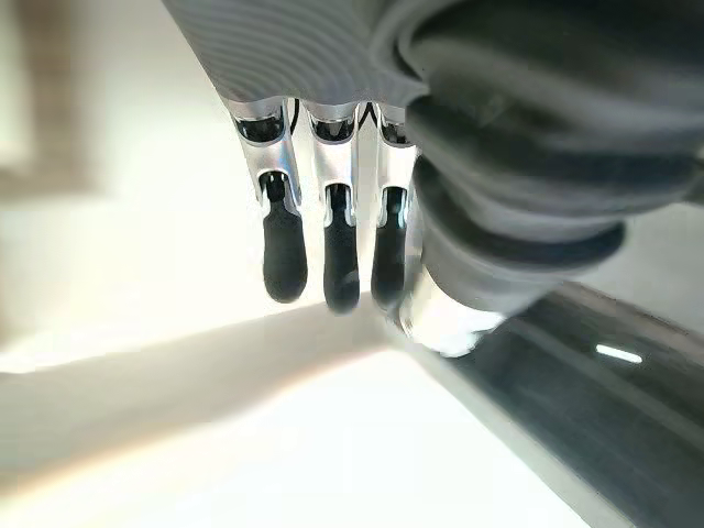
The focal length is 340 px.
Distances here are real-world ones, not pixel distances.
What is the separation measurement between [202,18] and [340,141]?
0.064m

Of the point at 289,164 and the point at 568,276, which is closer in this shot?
the point at 568,276

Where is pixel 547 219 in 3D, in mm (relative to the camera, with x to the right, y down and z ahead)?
(26, -9, 49)

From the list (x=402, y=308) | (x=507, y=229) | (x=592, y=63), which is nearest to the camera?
(x=592, y=63)

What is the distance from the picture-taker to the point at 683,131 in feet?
0.129

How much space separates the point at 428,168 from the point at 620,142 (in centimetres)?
3.1

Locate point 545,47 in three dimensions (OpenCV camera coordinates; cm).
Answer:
(1.9, -2.5, 3.6)

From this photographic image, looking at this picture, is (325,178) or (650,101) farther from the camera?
(325,178)

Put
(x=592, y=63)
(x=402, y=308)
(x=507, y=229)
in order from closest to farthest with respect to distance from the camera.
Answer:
(x=592, y=63)
(x=507, y=229)
(x=402, y=308)

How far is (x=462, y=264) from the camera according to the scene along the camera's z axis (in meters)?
0.075

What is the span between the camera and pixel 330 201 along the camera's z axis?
0.398ft

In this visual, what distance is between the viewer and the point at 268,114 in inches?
3.19

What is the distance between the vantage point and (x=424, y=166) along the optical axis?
6.7 cm

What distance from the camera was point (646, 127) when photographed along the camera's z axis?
0.039m

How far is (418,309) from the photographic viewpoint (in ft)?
0.332

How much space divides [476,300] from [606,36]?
59 mm

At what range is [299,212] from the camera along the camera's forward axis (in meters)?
0.113

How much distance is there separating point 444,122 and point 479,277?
0.131 ft

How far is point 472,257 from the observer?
6.4 centimetres

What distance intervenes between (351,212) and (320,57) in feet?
0.214

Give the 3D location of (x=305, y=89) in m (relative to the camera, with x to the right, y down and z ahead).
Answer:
(-0.011, -0.036, 0.063)

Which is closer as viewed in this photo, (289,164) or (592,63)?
(592,63)
